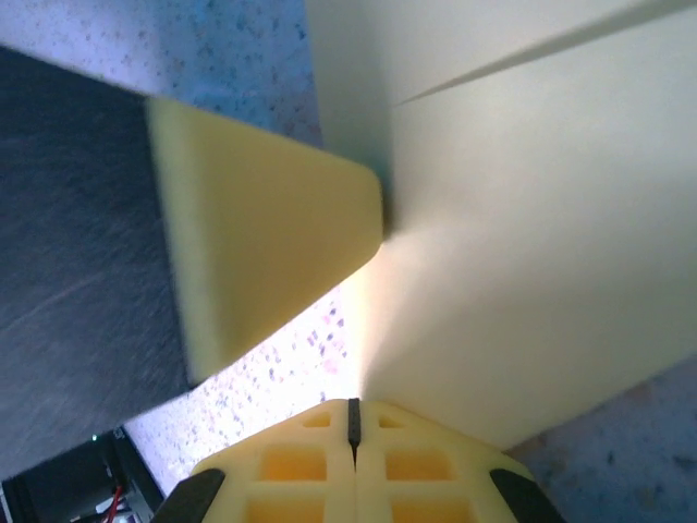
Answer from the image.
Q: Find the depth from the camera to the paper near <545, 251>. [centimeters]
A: I'd estimate 5.9 cm.
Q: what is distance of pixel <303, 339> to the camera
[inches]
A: It's roughly 4.3 in from the lens.
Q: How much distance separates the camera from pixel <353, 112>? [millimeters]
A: Its depth is about 78 mm.
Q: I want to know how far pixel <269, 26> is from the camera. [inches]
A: Estimated at 3.5 in.
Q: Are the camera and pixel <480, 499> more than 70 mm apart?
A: nope
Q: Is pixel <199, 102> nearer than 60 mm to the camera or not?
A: nope
